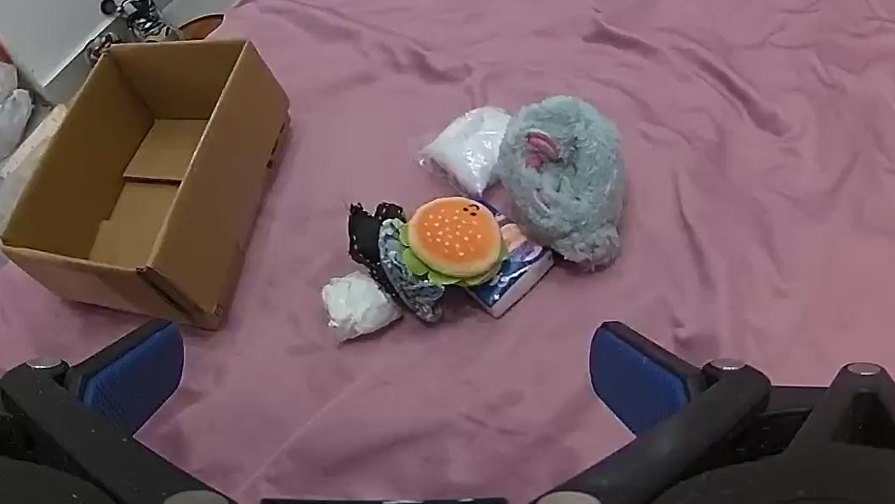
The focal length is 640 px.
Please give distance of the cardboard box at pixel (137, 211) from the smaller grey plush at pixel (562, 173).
345 mm
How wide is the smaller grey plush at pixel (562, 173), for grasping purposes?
76 mm
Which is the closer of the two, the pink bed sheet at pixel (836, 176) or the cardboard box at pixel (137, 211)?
the pink bed sheet
